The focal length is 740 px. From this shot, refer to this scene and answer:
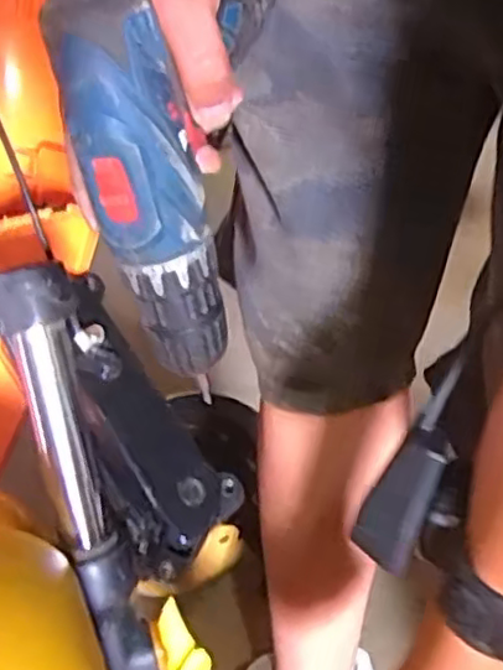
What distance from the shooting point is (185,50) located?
1.000 feet

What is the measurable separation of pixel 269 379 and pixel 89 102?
28.3cm

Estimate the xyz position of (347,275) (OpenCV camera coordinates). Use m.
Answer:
(0.060, -0.038, 0.458)

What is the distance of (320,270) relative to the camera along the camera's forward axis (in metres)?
0.454

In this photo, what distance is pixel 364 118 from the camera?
42.2 cm

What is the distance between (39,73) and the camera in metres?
0.488

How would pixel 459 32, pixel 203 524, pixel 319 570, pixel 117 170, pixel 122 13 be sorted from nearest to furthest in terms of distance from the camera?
pixel 122 13 < pixel 117 170 < pixel 459 32 < pixel 203 524 < pixel 319 570

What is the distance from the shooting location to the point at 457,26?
37.9 centimetres

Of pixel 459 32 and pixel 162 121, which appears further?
pixel 459 32

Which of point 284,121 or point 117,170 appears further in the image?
point 284,121

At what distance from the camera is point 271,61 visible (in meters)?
0.432

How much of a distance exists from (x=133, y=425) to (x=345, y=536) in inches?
8.42

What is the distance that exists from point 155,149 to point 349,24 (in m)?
0.182

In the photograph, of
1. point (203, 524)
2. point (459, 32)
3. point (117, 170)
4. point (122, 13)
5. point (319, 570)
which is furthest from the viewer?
point (319, 570)

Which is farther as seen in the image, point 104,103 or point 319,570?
point 319,570

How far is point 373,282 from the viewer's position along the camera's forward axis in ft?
1.544

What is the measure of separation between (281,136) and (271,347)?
0.146 meters

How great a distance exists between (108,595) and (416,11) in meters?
0.348

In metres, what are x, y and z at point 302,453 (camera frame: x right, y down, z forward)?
(0.037, 0.081, 0.543)

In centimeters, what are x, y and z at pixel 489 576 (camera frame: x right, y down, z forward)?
(9.4, 9.2, 30.7)

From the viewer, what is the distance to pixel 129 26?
0.884 ft

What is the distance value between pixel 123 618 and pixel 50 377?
5.17 inches

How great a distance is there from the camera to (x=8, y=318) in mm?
364
